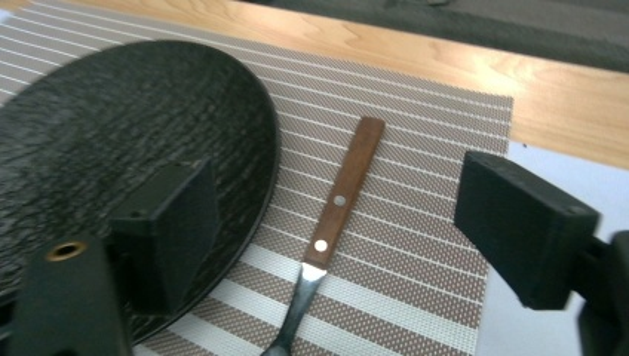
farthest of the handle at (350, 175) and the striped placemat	The handle
